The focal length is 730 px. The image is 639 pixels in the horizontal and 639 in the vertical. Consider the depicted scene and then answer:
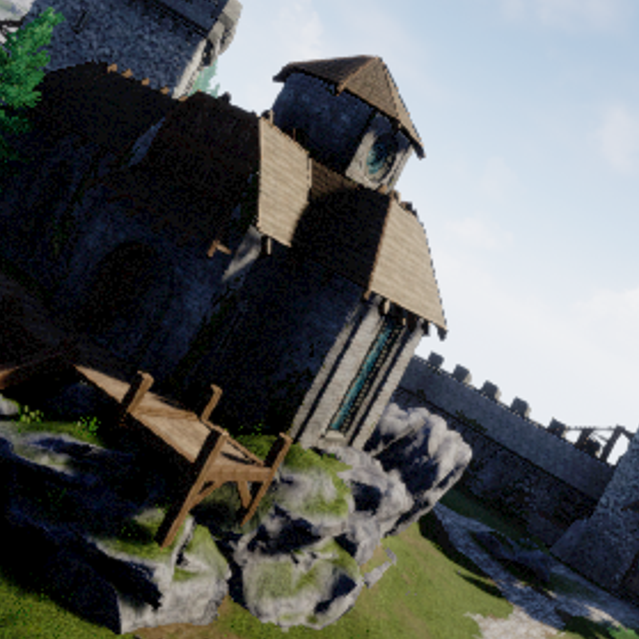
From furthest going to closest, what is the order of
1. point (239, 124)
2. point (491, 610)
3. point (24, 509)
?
point (491, 610) > point (239, 124) > point (24, 509)

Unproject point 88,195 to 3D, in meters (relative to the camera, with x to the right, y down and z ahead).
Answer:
(-9.14, -5.02, 31.02)

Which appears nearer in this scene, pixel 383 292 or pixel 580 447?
pixel 383 292

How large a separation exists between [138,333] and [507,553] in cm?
2353

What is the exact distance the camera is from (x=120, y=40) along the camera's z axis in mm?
49287

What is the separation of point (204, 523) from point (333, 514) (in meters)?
3.90

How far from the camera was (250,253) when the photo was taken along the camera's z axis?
23442mm

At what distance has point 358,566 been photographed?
2397 centimetres

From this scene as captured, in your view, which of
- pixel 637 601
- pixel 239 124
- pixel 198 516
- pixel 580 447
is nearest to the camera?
pixel 198 516

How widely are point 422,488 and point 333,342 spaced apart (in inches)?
353

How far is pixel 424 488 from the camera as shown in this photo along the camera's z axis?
2948 centimetres

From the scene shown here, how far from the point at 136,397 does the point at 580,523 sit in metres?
38.4

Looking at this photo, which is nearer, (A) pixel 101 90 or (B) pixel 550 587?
(A) pixel 101 90

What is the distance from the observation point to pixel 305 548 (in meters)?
22.7

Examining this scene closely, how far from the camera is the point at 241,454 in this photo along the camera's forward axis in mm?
21744

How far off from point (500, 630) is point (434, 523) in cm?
924

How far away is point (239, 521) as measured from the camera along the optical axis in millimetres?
21410

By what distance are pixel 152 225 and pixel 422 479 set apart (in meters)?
14.4

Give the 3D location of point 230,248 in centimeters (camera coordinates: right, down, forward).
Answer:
(-260, -219, 2307)

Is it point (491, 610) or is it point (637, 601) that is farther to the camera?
point (637, 601)

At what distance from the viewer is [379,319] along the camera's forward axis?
25657 mm

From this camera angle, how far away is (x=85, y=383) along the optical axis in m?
21.8

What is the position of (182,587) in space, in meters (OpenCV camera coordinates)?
(-3.34, 6.80, 19.24)
